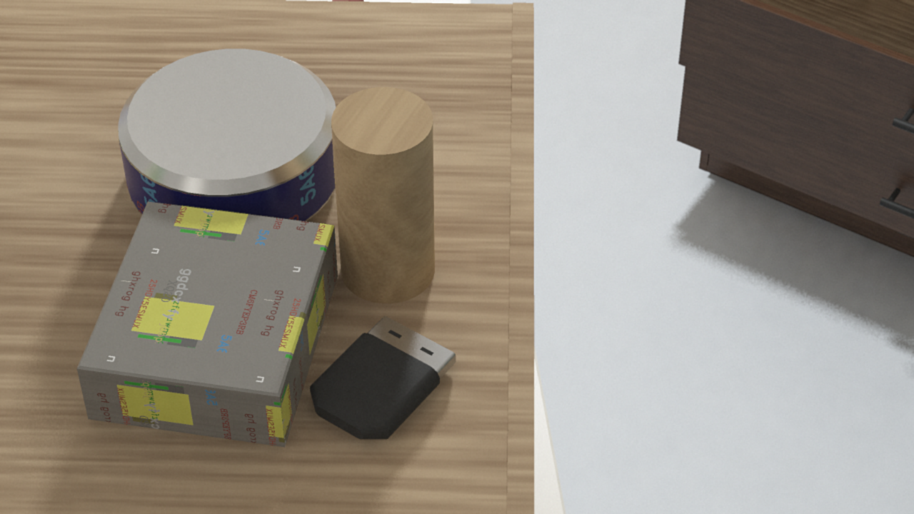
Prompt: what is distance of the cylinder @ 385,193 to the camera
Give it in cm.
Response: Relative to the camera, the cylinder @ 385,193 sits at a depth of 65.6 centimetres.

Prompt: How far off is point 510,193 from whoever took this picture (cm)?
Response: The picture puts point 510,193 at a depth of 73.9 centimetres.

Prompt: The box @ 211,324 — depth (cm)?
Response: The camera is separated from the box @ 211,324 by 65.0 centimetres.

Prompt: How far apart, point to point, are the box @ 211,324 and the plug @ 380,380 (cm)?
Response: From the box @ 211,324 to the plug @ 380,380 it is 6.3 centimetres.

